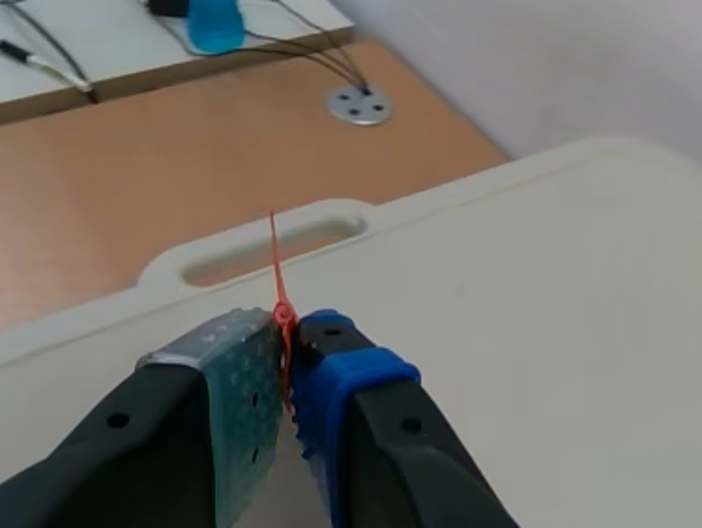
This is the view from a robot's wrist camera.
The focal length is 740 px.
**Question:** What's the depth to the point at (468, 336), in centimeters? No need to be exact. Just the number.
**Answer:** 35

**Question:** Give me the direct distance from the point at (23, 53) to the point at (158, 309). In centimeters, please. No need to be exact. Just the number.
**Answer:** 62

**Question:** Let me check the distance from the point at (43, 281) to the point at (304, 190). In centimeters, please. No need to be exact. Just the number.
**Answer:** 27

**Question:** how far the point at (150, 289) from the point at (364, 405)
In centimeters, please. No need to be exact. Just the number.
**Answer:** 27

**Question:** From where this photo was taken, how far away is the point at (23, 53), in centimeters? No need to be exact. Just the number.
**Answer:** 84

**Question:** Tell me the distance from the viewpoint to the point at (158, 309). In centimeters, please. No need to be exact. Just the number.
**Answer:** 34

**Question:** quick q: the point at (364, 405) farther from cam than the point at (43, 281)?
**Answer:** Nope.

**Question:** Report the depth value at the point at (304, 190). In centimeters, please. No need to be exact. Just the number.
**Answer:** 76

